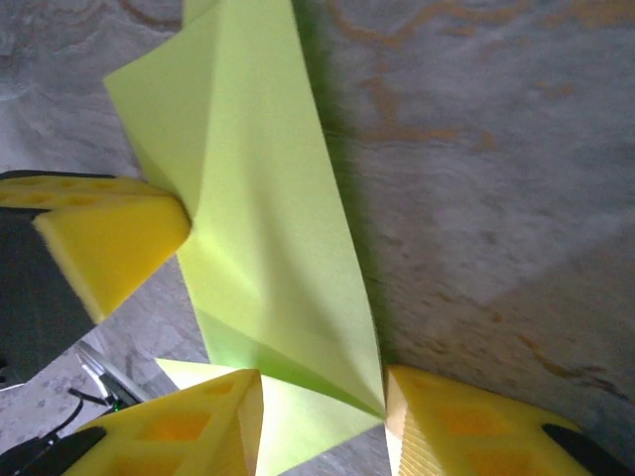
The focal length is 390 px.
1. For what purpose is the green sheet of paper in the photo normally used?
It is normally used for writing, drawing or folding into crafts.
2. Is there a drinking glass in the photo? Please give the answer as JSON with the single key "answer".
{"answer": "no"}
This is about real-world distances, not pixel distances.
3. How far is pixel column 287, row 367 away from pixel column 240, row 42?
About 3 inches
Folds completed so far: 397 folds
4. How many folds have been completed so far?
A total of 397 folds have been completed so far.
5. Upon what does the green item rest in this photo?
The green item rests on a grey surface with brown, stone-like markings.
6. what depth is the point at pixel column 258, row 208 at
About 4 inches
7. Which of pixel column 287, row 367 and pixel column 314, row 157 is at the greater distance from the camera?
Pixel column 287, row 367
